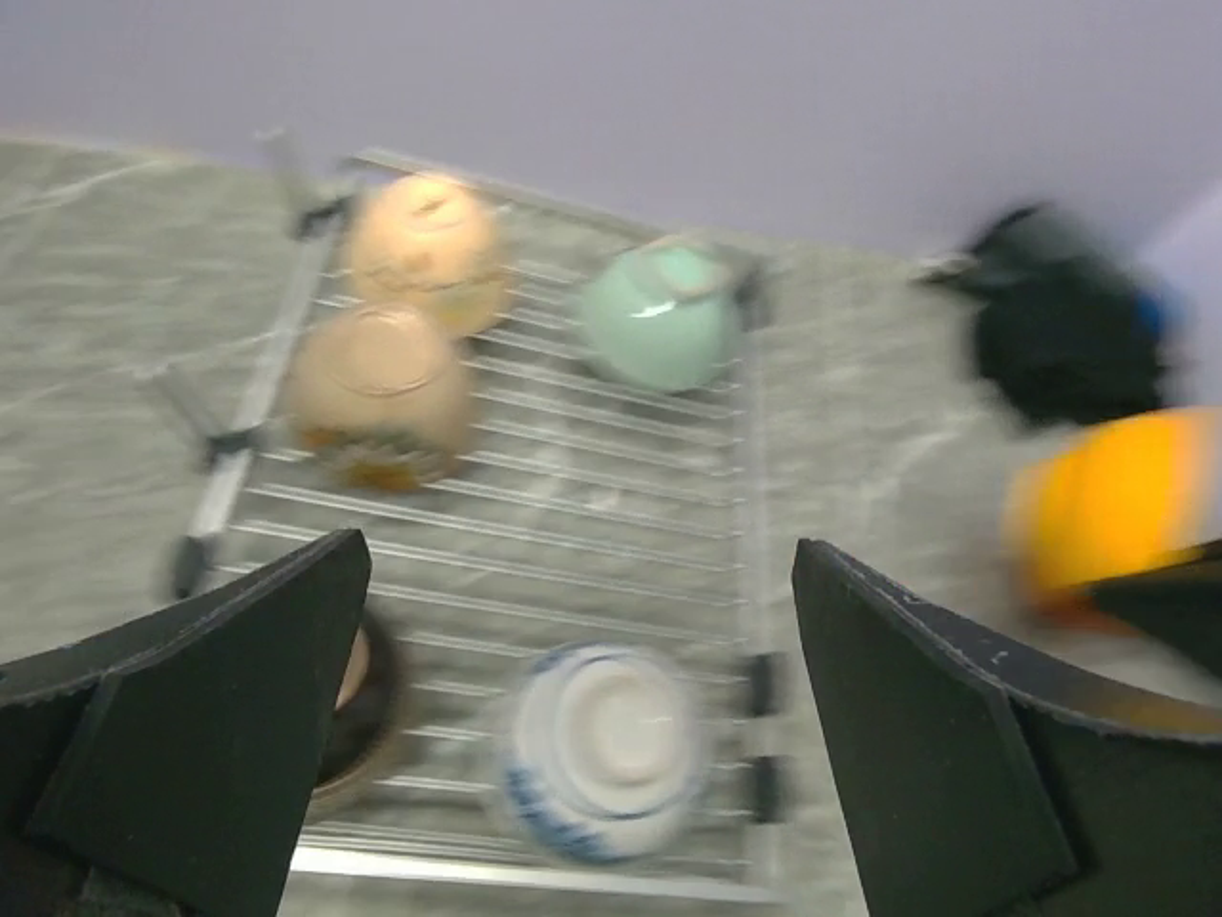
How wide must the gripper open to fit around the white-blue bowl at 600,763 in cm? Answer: I'd estimate 10.2 cm.
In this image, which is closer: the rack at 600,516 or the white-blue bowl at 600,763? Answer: The white-blue bowl, I think.
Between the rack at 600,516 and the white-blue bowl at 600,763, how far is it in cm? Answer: That's roughly 20.2 cm.
